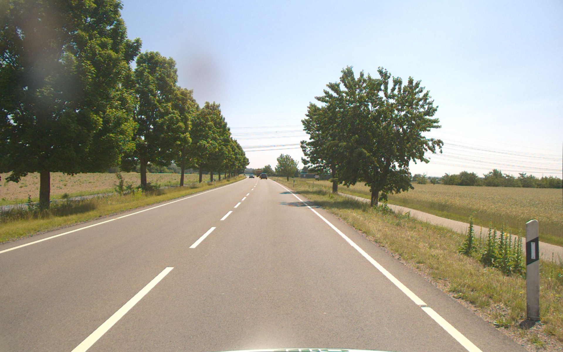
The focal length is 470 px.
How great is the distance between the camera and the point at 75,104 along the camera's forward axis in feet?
59.9

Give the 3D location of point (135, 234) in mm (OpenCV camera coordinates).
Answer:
(-3794, 1468, 11965)

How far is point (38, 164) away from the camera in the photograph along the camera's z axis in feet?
58.0

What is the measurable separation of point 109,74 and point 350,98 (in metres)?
12.5

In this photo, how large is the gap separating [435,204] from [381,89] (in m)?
12.4

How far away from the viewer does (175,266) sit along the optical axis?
7.87 m

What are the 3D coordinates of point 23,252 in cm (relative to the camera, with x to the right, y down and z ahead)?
(-504, 144, 907)

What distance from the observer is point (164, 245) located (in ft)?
33.0

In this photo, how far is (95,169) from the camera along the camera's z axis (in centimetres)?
2022

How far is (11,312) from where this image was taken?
5.19 metres

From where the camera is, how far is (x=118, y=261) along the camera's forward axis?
8231mm

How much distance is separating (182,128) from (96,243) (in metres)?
23.9

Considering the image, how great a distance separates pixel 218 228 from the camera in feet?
43.8

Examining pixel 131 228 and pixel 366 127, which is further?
pixel 366 127

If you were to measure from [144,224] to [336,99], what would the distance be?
16457mm

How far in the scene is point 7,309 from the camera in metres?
5.27

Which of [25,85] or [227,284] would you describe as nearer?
[227,284]

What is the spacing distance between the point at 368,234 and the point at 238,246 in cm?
390

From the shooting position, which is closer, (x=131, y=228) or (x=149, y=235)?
(x=149, y=235)

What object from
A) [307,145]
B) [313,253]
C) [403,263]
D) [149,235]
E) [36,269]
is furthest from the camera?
[307,145]

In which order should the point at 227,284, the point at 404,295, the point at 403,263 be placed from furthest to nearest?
the point at 403,263 → the point at 227,284 → the point at 404,295

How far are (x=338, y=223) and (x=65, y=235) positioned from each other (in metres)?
7.78

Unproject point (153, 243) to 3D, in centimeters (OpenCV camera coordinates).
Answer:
(-288, 145, 1024)
